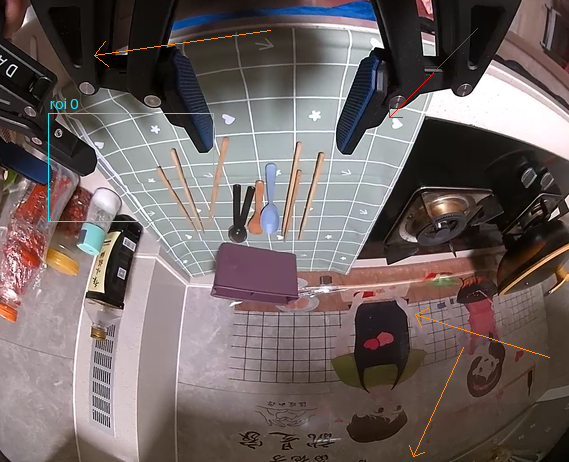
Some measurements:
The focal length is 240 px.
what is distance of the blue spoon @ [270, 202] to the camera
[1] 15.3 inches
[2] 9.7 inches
[1] 15.3 inches
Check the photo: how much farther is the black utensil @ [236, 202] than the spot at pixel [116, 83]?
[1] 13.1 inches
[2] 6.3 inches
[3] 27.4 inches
[1] 13.1 inches
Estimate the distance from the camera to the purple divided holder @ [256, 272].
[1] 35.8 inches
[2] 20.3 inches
[2] 20.3 inches
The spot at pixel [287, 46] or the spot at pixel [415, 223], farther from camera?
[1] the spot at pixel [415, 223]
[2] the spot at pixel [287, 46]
[1] the spot at pixel [415, 223]
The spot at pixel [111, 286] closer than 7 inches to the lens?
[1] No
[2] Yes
[1] No
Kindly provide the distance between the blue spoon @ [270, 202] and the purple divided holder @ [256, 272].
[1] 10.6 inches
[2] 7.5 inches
[2] 7.5 inches
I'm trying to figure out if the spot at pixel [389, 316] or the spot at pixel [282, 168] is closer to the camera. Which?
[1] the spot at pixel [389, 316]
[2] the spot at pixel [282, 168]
[2] the spot at pixel [282, 168]
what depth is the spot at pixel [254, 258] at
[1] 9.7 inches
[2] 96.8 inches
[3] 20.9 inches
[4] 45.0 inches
[3] 20.9 inches
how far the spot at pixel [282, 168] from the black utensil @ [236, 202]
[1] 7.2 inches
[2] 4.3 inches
[2] 4.3 inches
